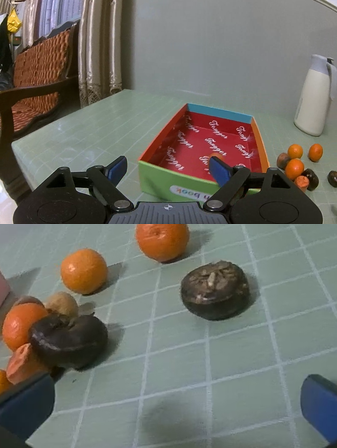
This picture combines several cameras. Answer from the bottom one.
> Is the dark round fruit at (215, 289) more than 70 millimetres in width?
No.
